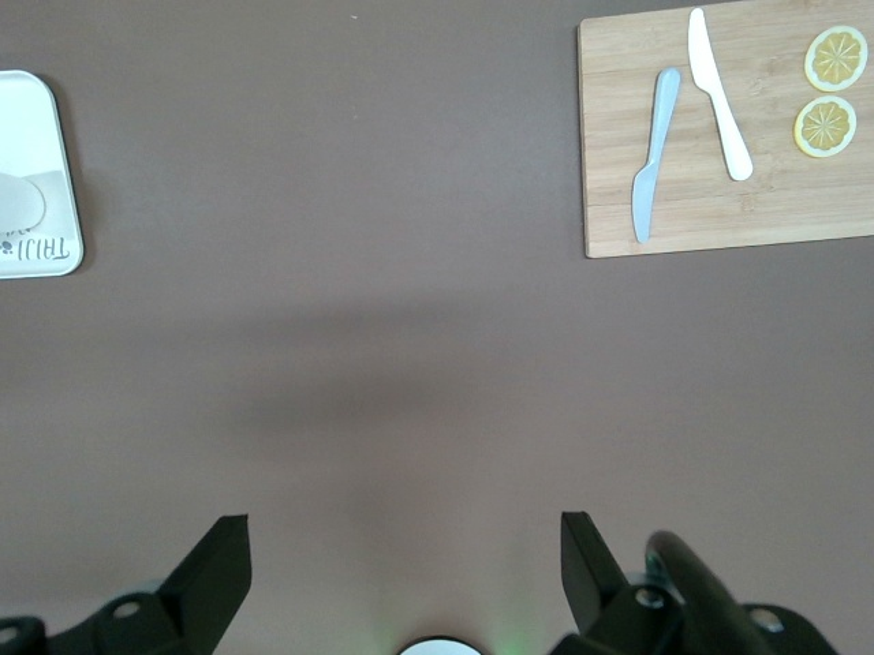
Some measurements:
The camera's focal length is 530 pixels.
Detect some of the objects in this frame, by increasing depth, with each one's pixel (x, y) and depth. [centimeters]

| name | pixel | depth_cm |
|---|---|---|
| lemon slice | [836, 59] | 52.0 |
| wooden cutting board | [759, 47] | 52.1 |
| white knife | [703, 70] | 52.7 |
| light blue knife | [668, 81] | 53.0 |
| lemon slice | [825, 126] | 53.1 |
| white plastic tray | [40, 232] | 60.1 |

